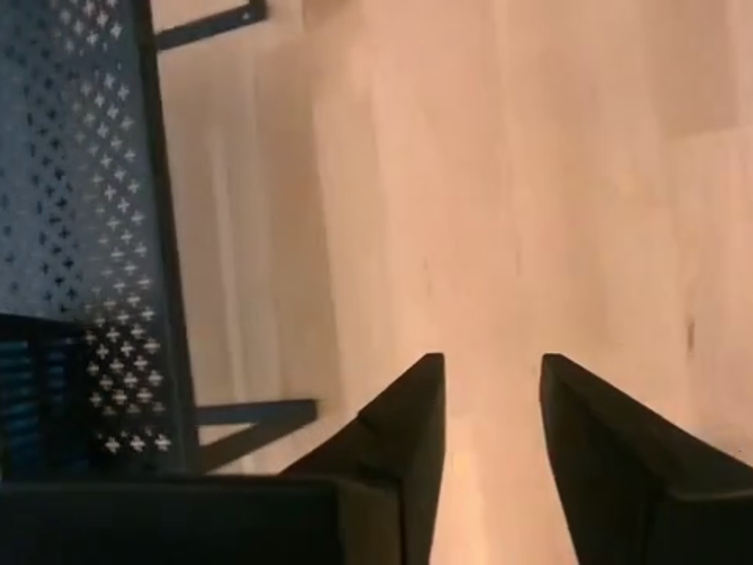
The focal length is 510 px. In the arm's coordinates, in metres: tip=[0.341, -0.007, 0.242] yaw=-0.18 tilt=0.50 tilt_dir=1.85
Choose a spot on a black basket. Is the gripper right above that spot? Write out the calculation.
Black basket: pixel (27, 350)
Where the gripper would land: (545, 350)
Offset right in the picture ~ -0.252 m
Offset up in the picture ~ 0.001 m
Picture right, in the arm's axes = (cos(yaw), sin(yaw)) = (cos(-0.18), sin(-0.18)) = (0.984, -0.179)
Picture up, in the arm's axes = (-sin(yaw), cos(yaw)) = (0.179, 0.984)
Move = offset right * picture right + offset up * picture up = -0.252 * (0.984, -0.179) + 0.001 * (0.179, 0.984) = (-0.248, 0.046) m
New position = tip + move = (0.341, -0.007) + (-0.248, 0.046) = (0.093, 0.039) m
Length of the move = sqrt((-0.248)**2 + 0.046**2) = 0.252 m
Lined up (within 0.02 m)? 0.252 >= 0.02, so no
